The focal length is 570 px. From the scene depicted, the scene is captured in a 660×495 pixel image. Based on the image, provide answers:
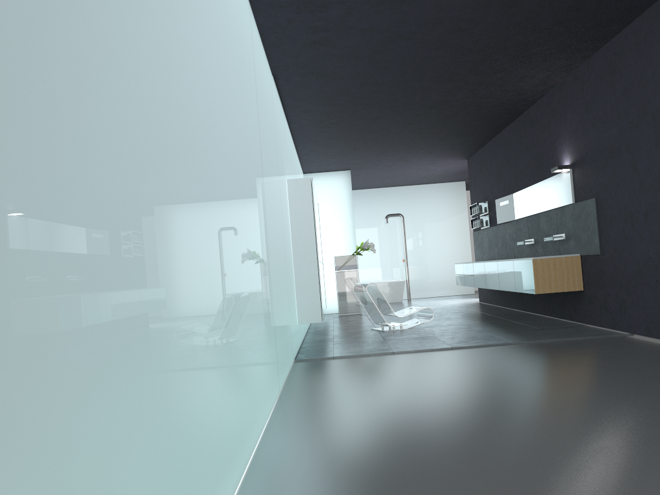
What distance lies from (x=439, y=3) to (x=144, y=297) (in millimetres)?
5229

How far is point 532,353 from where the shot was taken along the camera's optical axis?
6643mm

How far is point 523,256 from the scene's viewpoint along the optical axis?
36.9ft

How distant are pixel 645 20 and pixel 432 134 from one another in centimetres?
552

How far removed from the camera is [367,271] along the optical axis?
748 inches

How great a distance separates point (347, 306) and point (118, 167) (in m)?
12.8

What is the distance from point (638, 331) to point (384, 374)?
353cm

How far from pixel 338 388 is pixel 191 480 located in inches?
135

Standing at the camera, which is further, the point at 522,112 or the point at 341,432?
the point at 522,112

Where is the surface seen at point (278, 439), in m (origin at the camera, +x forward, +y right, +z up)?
(3.96, -0.35, -1.25)

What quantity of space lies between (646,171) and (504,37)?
2.32 meters

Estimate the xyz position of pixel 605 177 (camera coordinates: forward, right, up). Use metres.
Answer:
(7.75, 3.74, 1.12)

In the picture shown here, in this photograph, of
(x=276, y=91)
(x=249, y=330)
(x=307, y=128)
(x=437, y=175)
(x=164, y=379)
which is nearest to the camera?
(x=164, y=379)

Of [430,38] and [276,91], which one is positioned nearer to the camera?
[430,38]

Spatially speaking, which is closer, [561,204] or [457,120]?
[561,204]

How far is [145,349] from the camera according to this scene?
1.80m

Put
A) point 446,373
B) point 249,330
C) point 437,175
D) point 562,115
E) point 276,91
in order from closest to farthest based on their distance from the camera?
point 249,330 < point 446,373 < point 276,91 < point 562,115 < point 437,175

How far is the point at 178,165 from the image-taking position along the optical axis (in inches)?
93.6

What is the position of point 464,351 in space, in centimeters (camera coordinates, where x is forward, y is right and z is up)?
(718, 169, -115)

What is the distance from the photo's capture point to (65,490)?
1.22 m

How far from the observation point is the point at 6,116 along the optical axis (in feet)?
3.63

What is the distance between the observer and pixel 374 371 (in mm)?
6284

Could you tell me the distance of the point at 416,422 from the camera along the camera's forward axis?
13.5 feet
